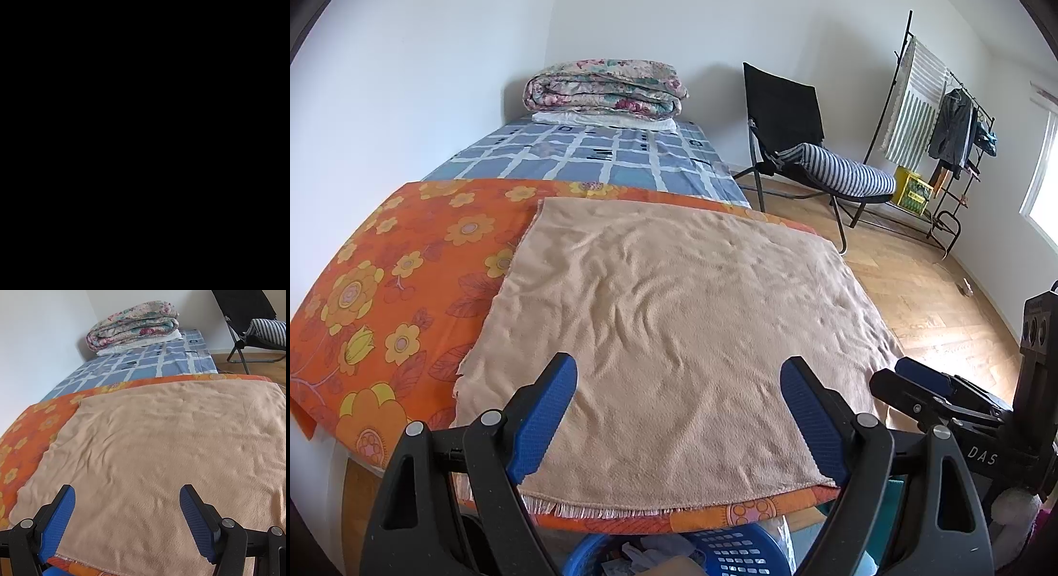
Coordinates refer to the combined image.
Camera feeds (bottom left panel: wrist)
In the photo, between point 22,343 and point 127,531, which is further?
point 22,343

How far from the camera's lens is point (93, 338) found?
1256 millimetres

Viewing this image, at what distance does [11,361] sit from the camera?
75.8cm

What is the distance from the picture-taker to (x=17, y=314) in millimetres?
731

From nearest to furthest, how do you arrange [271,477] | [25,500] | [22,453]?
[271,477]
[25,500]
[22,453]

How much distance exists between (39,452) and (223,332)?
1.818 m

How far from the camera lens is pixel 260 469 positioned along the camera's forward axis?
261mm

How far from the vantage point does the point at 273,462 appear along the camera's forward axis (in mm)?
261

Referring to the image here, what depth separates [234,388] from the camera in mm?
460

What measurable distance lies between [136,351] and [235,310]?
91.0 cm

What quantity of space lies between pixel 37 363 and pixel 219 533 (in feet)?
4.057

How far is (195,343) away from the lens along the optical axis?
3.375 ft

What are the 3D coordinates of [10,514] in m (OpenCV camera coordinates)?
(-0.309, 0.192, 0.308)

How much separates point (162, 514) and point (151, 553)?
0.204 ft

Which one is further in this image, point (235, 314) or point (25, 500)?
point (235, 314)

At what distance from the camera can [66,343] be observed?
1206mm

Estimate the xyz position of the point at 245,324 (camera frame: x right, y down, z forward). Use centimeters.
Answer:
(81.1, -83.7, 103.9)

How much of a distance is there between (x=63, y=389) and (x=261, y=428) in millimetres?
994

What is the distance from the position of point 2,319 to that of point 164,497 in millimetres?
1181

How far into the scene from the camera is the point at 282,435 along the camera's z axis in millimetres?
297

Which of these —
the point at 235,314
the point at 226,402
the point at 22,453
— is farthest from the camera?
the point at 235,314

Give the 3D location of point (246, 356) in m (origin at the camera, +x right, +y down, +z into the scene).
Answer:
(1.004, -0.726, 1.413)

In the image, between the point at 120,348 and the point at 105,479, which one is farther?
the point at 120,348
